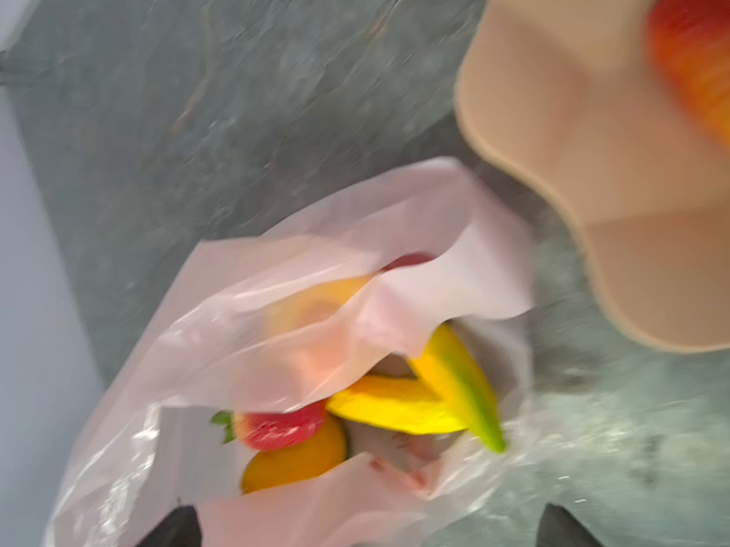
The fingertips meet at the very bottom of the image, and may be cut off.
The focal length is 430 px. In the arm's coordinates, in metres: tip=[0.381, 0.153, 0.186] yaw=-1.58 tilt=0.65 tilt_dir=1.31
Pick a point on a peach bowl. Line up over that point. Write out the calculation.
Peach bowl: at (724, 261)
Where the gripper would land: (556, 301)
Offset right in the picture: about 0.062 m
Offset up in the picture: about 0.040 m
Picture right, in the arm's axes = (cos(yaw), sin(yaw)) = (cos(-1.58), sin(-1.58)) = (-0.009, -1.000)
Picture up, in the arm's axes = (-sin(yaw), cos(yaw)) = (1.000, -0.009)
Move = offset right * picture right + offset up * picture up = 0.062 * (-0.009, -1.000) + 0.040 * (1.000, -0.009) = (0.039, -0.062) m
Goal = tip + move = (0.381, 0.153) + (0.039, -0.062) = (0.420, 0.091) m
Length of the move = sqrt(0.039^2 + (-0.062)^2) = 0.073 m
Lined up already (within 0.02 m)? 0.073 >= 0.02, so no
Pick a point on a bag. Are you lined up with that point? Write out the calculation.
Bag: at (307, 546)
Where the gripper would land: (556, 301)
Offset right in the picture: about -0.107 m
Offset up in the picture: about -0.148 m
Picture right, in the arm's axes = (cos(yaw), sin(yaw)) = (cos(-1.58), sin(-1.58)) = (-0.009, -1.000)
Picture up, in the arm's axes = (-sin(yaw), cos(yaw)) = (1.000, -0.009)
Move = offset right * picture right + offset up * picture up = -0.107 * (-0.009, -1.000) + (-0.148) * (1.000, -0.009) = (-0.147, 0.108) m
Goal = tip + move = (0.381, 0.153) + (-0.147, 0.108) = (0.234, 0.261) m
Length of the move = sqrt((-0.147)^2 + 0.108^2) = 0.182 m
Lined up (within 0.02 m)? 0.182 >= 0.02, so no
